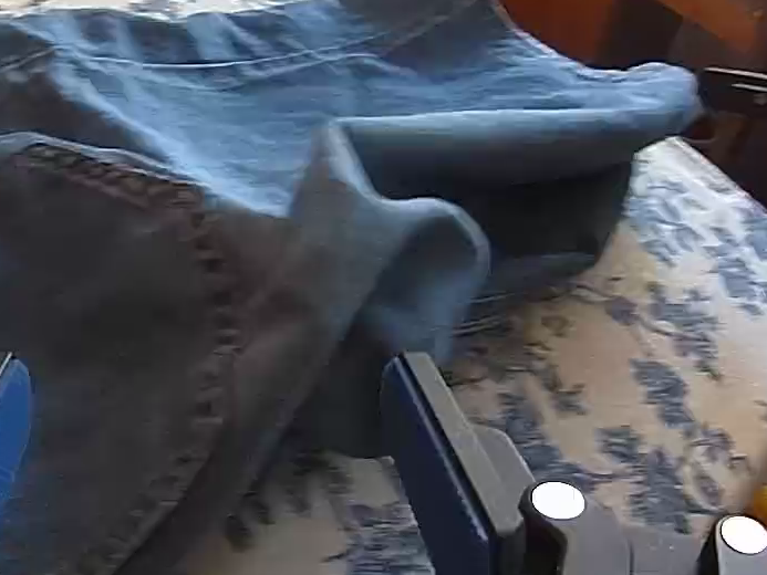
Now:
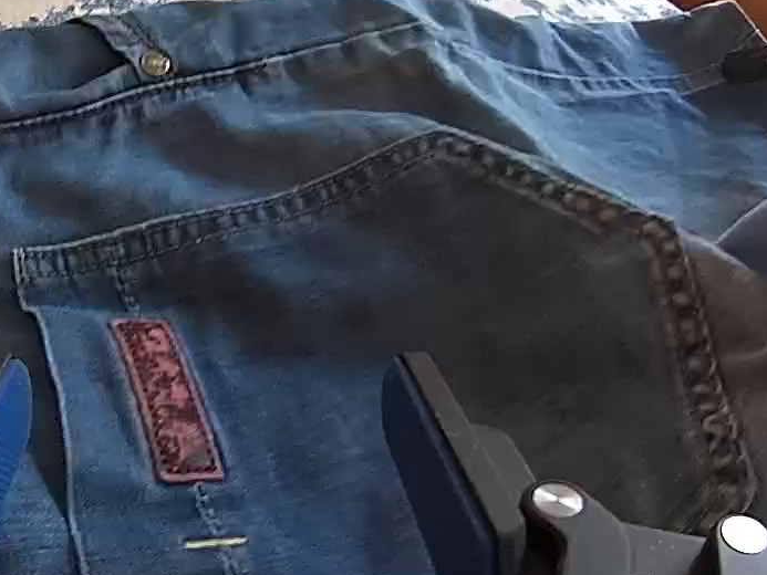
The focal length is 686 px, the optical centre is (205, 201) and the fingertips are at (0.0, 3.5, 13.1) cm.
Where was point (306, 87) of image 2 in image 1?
out of view
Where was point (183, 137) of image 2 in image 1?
out of view
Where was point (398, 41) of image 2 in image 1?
[31, 68]
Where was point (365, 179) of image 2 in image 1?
out of view
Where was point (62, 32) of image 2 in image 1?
out of view
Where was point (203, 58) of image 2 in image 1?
out of view
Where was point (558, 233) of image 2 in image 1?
[114, 213]
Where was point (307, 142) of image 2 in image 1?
out of view
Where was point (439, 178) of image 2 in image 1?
[28, 183]
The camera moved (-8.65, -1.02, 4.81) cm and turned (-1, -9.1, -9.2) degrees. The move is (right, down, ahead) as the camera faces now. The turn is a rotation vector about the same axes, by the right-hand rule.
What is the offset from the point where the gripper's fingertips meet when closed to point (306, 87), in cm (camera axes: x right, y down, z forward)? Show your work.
Match in image 1: out of view, so can't triangulate
Depth by eye ≈ 22.9 cm
Right of the camera = (x - centre x) · depth / focal length = (306 - 205) · 22.9 / 686 = 3.4 cm
Down from the camera = (y - centre y) · depth / focal length = (87 - 201) · 22.9 / 686 = -3.8 cm
Offset = (right, down, depth) - fingertips = (3.4, -3.8, 22.9) - (0.0, 3.5, 13.1) = (3.4, -7.3, 9.8) cm
Would closing now pinch that exact spot? no
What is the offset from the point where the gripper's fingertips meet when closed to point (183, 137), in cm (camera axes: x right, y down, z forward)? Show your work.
Match in image 1: out of view, so can't triangulate
Depth by eye ≈ 20.9 cm
Right of the camera = (x - centre x) · depth / focal length = (183 - 205) · 20.9 / 686 = -0.7 cm
Down from the camera = (y - centre y) · depth / focal length = (137 - 201) · 20.9 / 686 = -1.9 cm
Offset = (right, down, depth) - fingertips = (-0.7, -1.9, 20.9) - (0.0, 3.5, 13.1) = (-0.7, -5.4, 7.8) cm
Would closing now pinch that exact spot? no
